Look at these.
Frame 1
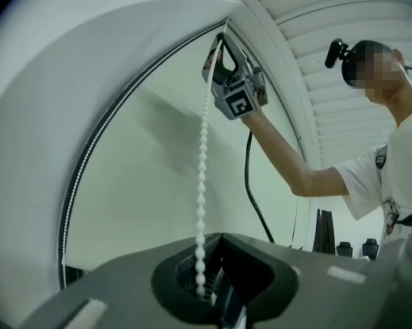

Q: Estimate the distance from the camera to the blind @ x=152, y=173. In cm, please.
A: 24.8 cm
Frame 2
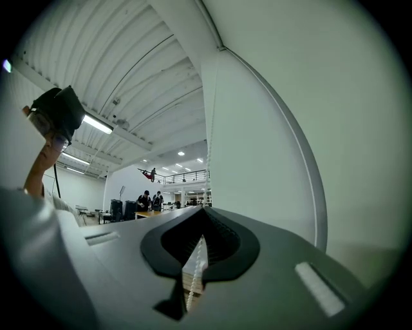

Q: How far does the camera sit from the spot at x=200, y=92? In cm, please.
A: 111.0 cm
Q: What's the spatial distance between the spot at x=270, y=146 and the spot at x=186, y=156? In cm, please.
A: 375.7 cm
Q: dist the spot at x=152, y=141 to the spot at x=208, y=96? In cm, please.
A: 213.1 cm
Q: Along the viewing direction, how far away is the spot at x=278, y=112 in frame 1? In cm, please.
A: 90.7 cm
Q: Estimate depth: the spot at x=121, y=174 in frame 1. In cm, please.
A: 20.9 cm
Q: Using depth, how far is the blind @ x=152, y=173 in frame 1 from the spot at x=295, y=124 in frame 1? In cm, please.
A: 161.7 cm
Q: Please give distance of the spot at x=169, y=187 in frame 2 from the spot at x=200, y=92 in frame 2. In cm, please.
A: 427.7 cm
